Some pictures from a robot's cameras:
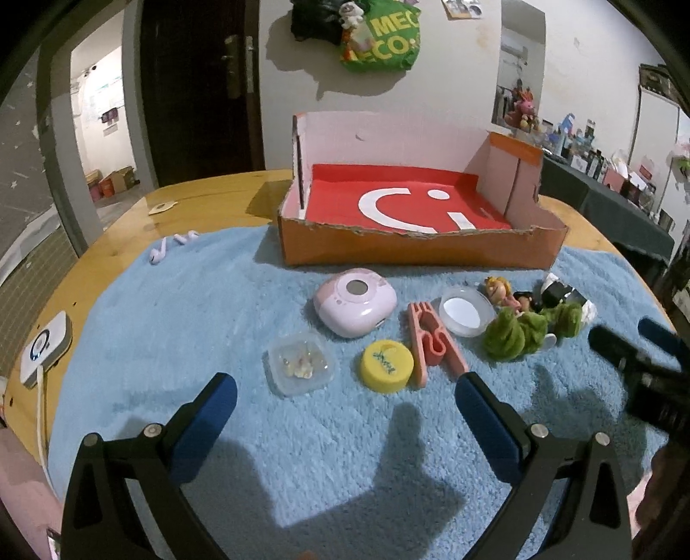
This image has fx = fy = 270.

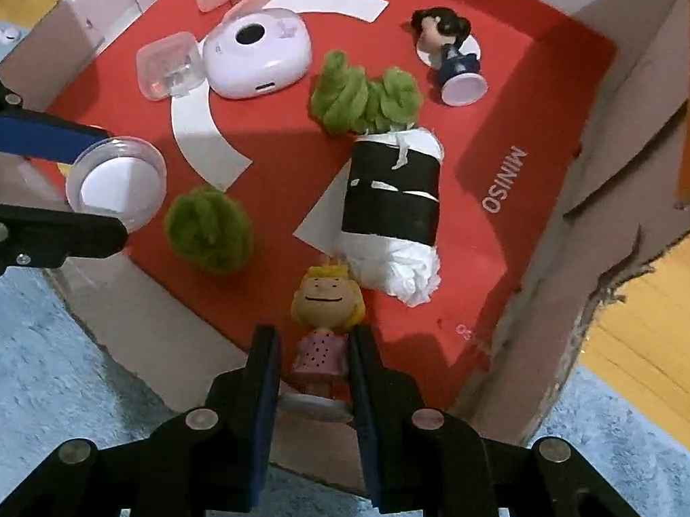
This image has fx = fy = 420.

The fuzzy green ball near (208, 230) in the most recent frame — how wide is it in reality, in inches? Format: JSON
{"estimate_in": 1.3}
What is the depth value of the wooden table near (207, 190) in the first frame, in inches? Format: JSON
{"estimate_in": 16.3}
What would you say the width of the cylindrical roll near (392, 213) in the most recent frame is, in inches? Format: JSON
{"estimate_in": 1.3}
